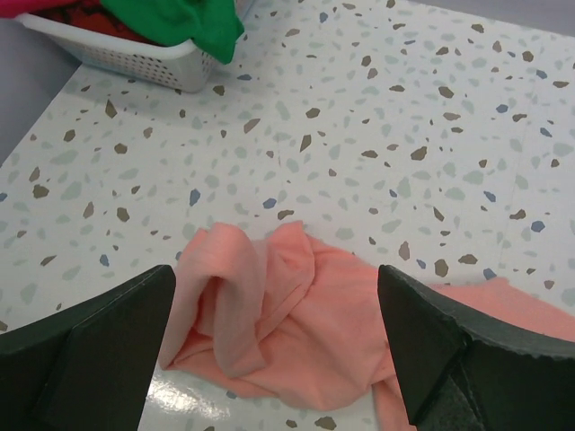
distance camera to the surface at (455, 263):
0.366 m
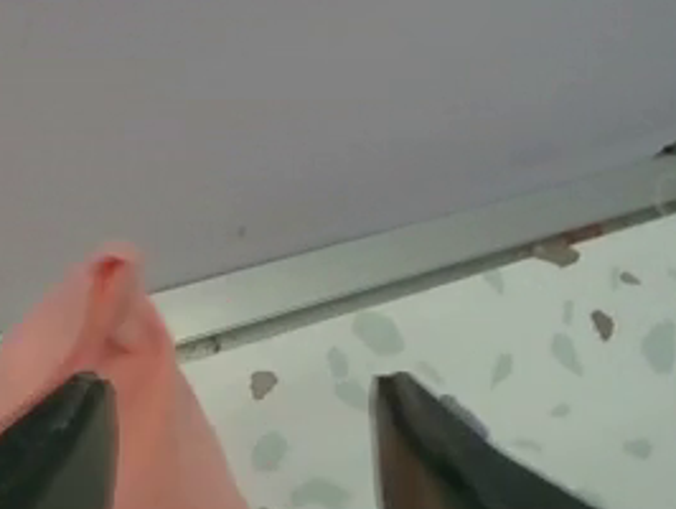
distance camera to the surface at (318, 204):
0.334 m
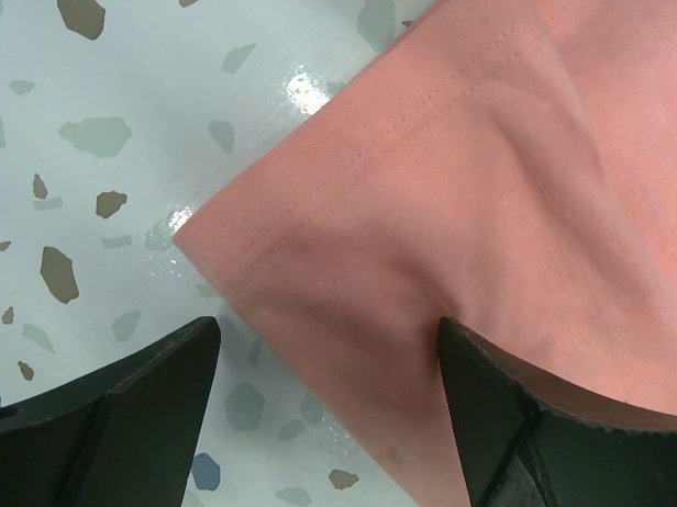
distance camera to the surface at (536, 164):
0.142 m
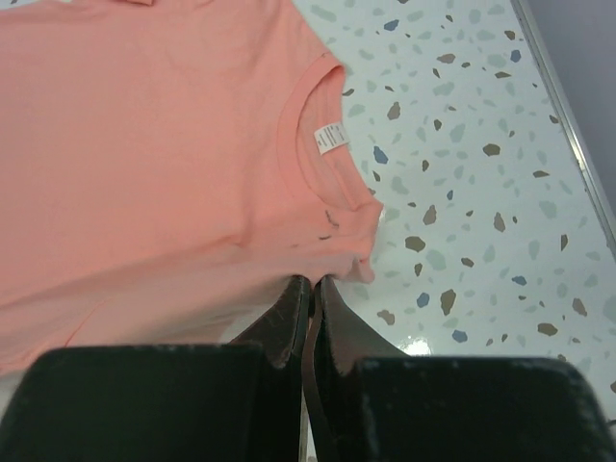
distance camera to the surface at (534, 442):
0.029 m
